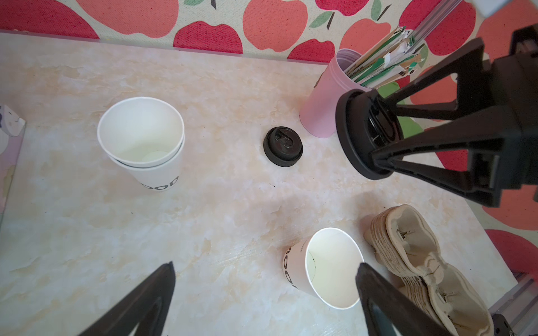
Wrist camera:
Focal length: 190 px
Is the gripper's horizontal pixel coordinate smaller or larger than the white paper cup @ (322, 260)'s, when x is measured from the left edge of the camera image? smaller
If the gripper must move toward the white paper cup, should it shift right or left in this view? right
